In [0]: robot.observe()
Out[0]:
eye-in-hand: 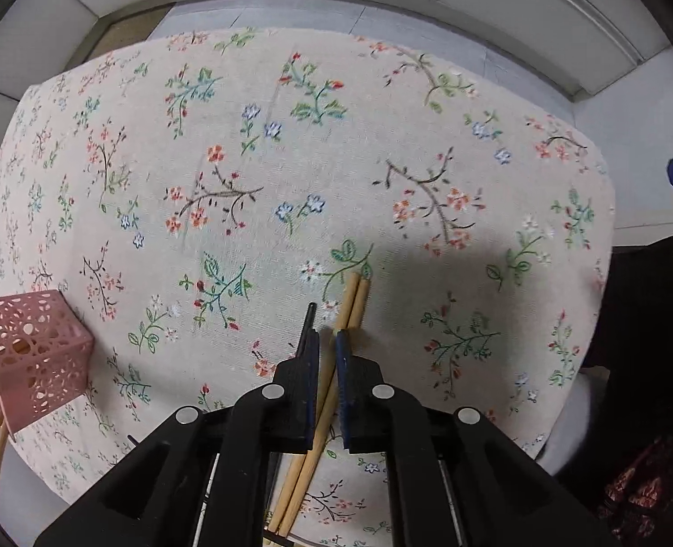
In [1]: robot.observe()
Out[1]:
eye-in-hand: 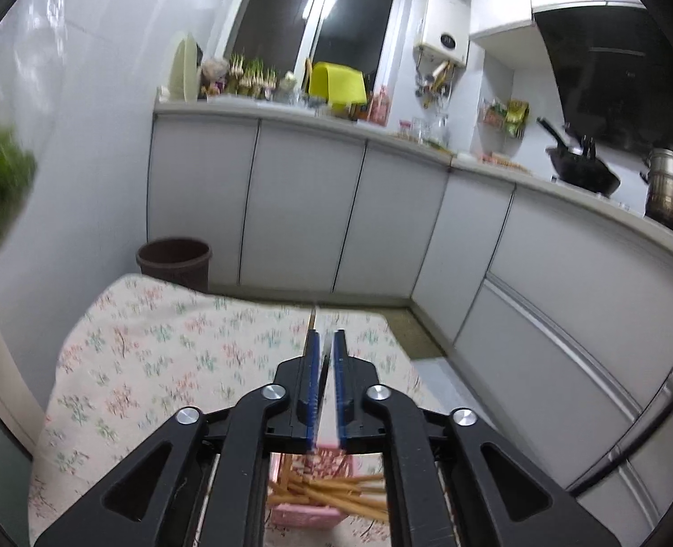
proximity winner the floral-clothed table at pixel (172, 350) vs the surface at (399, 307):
The floral-clothed table at pixel (172, 350).
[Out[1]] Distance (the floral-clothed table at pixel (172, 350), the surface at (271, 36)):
1.691m.
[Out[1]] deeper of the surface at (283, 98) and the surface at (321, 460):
The surface at (283, 98).
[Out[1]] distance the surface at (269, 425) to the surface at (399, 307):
1.332m.
